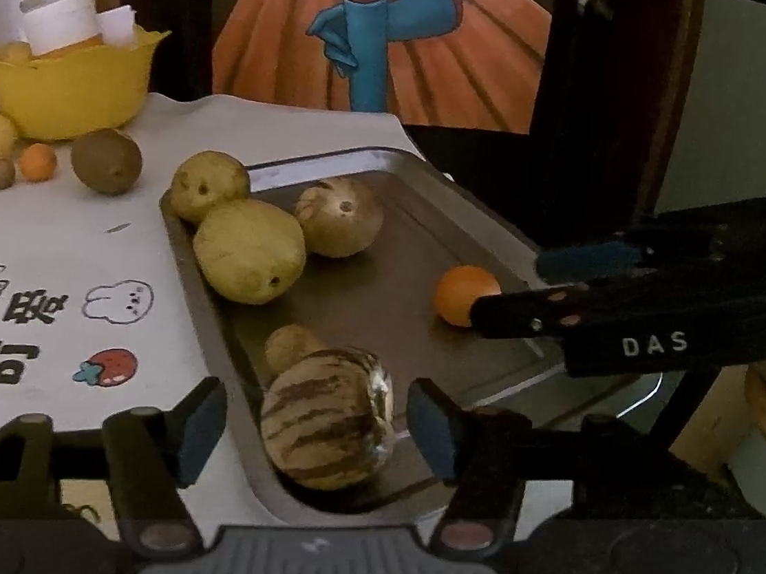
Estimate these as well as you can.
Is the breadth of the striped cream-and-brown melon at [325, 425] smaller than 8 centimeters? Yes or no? yes
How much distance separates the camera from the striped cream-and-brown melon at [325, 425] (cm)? Maybe 15.4 centimeters.
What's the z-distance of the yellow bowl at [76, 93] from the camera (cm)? Its depth is about 42.7 centimeters.
